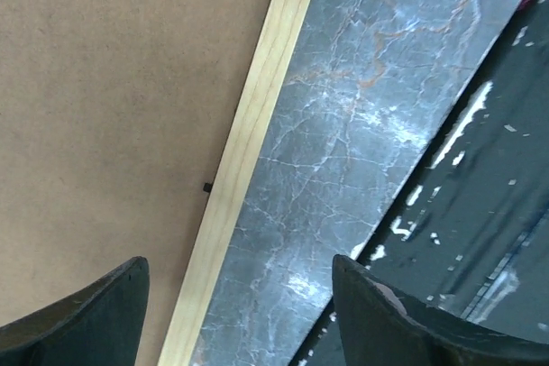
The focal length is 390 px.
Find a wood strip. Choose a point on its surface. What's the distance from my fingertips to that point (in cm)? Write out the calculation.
Where the fingertips would meet: at (239, 266), depth ≈ 14.9 cm
Wood strip: at (276, 59), depth ≈ 18.2 cm
Ahead = object depth - fingertip depth = 18.2 - 14.9 = 3.3 cm
Right of the fingertips ≈ 1.7 cm
Down from the fingertips ≈ -9.3 cm
Total distance = √(ahead² + right² + down²) = √(3.3² + 1.7² + (-9.3)²) = 10.0 cm
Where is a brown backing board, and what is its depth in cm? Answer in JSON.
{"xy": [45, 108], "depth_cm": 19.4}
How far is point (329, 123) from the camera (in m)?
0.19
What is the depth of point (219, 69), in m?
0.19
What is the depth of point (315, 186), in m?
0.20
